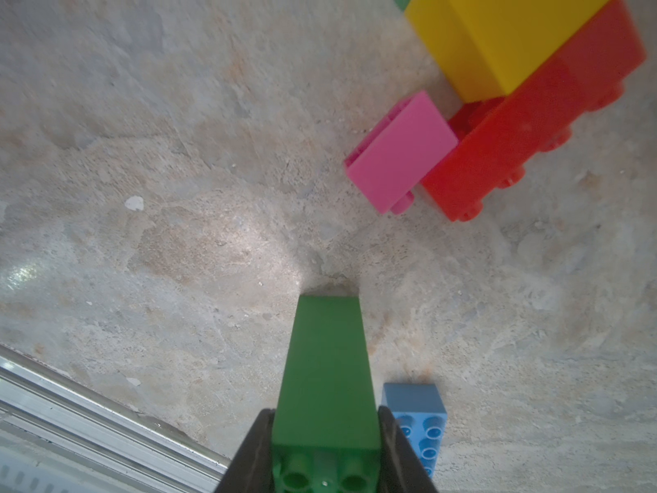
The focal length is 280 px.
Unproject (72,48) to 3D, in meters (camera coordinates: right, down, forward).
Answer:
(-0.089, -0.064, 0.097)

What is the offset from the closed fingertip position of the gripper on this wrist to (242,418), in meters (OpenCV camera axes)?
(-0.052, 0.043, 0.071)

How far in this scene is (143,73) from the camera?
0.100 metres

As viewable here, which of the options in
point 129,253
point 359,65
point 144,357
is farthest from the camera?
point 144,357

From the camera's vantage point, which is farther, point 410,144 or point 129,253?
point 129,253

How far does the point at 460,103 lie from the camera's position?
10.1 centimetres

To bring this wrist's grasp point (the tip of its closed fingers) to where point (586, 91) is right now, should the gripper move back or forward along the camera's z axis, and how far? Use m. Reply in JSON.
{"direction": "back", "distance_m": 0.019}

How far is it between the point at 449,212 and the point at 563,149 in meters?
0.061

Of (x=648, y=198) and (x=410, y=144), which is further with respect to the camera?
(x=648, y=198)

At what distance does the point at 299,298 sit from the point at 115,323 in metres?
0.098

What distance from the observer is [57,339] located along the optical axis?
0.470ft

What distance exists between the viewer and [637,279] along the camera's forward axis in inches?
5.04

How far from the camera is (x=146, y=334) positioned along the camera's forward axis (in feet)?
0.463

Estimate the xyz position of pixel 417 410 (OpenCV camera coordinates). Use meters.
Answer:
(0.046, 0.080, 0.142)

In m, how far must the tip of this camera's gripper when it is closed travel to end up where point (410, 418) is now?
0.071

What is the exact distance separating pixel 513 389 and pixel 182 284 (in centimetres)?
18.5

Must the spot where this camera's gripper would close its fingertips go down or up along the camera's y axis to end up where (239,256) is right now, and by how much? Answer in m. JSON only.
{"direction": "up", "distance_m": 0.051}

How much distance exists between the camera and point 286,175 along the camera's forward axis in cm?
11.1

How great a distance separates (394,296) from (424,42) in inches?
3.65

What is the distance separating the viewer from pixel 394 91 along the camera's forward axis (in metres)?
0.100

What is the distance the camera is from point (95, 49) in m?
0.097

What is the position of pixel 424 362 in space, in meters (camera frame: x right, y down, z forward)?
(0.051, 0.058, 0.146)

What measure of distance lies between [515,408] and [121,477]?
0.265 metres

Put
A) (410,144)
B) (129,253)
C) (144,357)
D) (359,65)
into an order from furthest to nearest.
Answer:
(144,357)
(129,253)
(359,65)
(410,144)

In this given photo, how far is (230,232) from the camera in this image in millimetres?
120

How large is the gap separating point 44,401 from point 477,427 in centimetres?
26.4

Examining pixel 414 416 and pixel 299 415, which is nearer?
pixel 299 415
